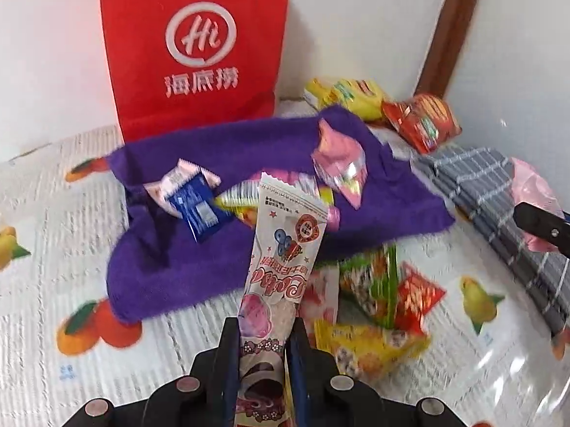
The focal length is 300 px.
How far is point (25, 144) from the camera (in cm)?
36.5
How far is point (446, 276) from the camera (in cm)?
28.6
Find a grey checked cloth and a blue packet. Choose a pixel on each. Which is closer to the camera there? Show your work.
Grey checked cloth: pixel (474, 179), depth ≈ 37.0 cm
Blue packet: pixel (193, 199), depth ≈ 28.3 cm
Comparison: 28.3 < 37.0
Answer: blue packet
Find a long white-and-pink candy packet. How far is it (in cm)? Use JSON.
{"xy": [290, 218], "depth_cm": 13.0}
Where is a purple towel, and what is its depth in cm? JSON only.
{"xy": [160, 271], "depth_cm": 22.0}
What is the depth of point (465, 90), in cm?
52.4
